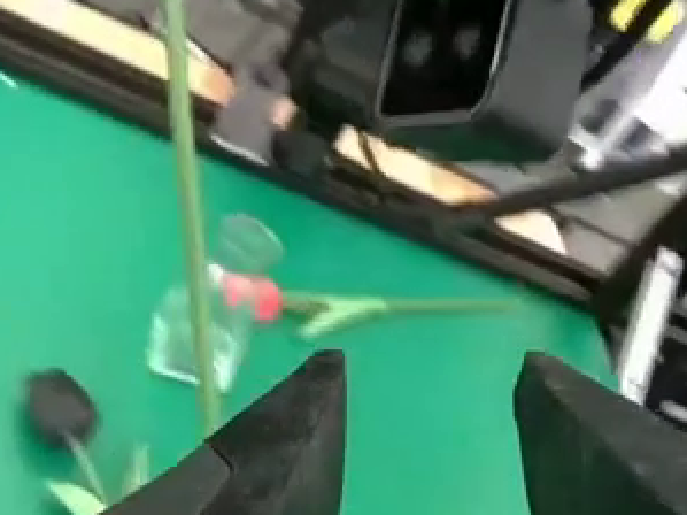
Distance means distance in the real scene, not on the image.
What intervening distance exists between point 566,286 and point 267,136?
0.349 meters

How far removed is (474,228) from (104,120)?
0.375 m

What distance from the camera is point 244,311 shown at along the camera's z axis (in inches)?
18.49

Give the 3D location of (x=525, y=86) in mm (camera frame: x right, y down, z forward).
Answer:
(45, -42, 181)

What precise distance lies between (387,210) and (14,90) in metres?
0.342

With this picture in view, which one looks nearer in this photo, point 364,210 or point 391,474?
point 391,474

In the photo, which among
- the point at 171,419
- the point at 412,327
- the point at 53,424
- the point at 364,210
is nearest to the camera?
the point at 53,424

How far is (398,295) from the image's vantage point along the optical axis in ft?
2.155

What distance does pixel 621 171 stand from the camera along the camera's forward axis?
0.683 m

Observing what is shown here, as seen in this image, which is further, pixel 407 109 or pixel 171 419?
pixel 171 419

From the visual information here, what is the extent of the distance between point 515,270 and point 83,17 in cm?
50.4

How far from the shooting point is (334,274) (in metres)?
0.638

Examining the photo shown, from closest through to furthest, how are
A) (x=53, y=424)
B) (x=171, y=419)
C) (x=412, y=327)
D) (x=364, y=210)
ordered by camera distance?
(x=53, y=424) < (x=171, y=419) < (x=412, y=327) < (x=364, y=210)

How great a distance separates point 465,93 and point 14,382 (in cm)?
35.0

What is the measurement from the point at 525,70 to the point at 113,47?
2.062 feet

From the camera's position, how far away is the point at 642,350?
28.27 inches

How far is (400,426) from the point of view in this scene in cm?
54.4

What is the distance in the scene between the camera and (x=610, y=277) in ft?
2.513

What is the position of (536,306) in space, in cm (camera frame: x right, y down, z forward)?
(19.6, 5.0, 75.0)

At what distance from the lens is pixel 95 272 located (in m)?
0.520

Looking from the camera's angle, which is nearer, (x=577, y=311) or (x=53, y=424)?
(x=53, y=424)

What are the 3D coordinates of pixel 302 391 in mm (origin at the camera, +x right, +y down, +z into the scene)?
(-5, 15, 85)

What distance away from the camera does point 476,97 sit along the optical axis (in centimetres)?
18.0
